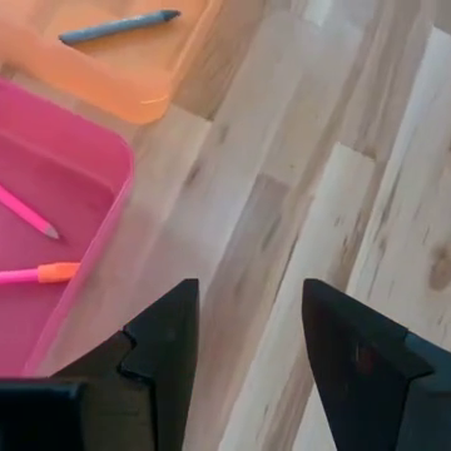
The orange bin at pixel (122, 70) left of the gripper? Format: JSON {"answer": true}
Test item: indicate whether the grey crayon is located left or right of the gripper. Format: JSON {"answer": "left"}
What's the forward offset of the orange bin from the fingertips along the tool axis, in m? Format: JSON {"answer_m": 0.205}
